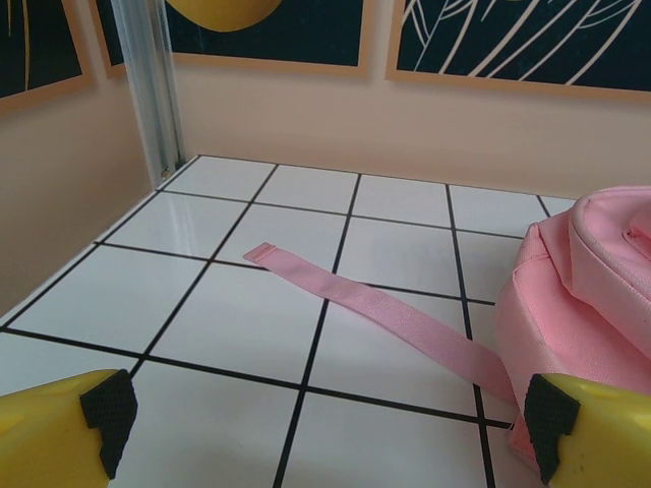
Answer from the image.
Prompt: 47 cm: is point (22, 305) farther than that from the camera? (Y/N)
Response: N

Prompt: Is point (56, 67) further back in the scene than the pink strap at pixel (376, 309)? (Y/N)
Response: Y

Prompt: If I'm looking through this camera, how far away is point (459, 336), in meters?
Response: Point (459, 336) sits about 0.268 m away.

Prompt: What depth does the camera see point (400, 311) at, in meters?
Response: Approximately 0.285 m.

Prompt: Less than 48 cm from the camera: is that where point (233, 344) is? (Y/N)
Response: Y

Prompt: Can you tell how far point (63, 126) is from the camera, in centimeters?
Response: 35.9 cm or so.

